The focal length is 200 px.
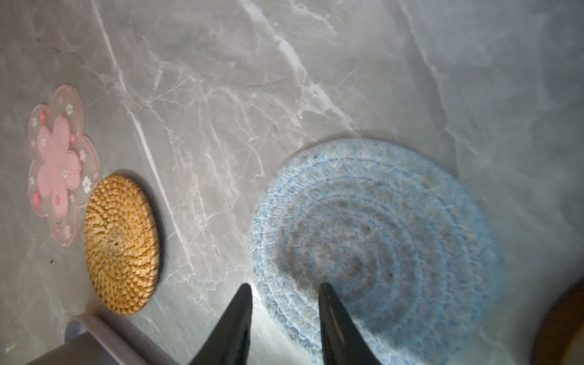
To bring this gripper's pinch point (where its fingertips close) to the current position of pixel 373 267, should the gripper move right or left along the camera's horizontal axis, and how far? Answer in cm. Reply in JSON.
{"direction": "right", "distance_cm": 4.1}

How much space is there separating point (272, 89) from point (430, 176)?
0.09m

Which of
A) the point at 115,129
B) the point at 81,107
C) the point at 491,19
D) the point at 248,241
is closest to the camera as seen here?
the point at 491,19

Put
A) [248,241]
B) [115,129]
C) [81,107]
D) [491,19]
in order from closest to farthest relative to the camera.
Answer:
[491,19], [248,241], [115,129], [81,107]

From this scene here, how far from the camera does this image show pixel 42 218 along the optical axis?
0.797 ft

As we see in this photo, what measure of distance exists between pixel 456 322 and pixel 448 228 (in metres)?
0.04

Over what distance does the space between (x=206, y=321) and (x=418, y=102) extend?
174mm

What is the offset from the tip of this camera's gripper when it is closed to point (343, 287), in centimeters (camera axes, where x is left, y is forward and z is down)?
(-2.9, 0.4, -0.1)

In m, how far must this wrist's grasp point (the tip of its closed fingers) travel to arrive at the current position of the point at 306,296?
0.02

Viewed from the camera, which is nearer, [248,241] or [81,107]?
[248,241]

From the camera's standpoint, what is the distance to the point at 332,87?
0.10 metres

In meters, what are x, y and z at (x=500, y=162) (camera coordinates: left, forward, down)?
(-0.082, 0.078, -0.005)

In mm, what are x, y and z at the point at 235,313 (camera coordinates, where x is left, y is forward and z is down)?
(18, 74, 46)

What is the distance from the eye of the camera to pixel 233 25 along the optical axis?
125 mm

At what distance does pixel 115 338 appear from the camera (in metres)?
0.17

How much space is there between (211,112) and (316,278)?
0.366 ft

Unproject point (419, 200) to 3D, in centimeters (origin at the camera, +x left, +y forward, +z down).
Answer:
(-5.5, 8.4, 0.9)

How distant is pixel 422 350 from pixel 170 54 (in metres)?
0.21

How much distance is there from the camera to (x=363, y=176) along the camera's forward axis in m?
0.09

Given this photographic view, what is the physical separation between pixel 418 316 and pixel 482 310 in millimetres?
22

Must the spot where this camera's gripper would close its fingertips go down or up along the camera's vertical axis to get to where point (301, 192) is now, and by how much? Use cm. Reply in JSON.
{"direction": "up", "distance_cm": 4.3}

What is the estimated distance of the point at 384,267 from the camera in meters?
0.09

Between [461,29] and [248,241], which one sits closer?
[461,29]

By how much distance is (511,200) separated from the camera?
77 millimetres

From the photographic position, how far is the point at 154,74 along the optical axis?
0.15 meters

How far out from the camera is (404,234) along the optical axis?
0.285 feet

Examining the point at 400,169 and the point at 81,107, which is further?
the point at 81,107
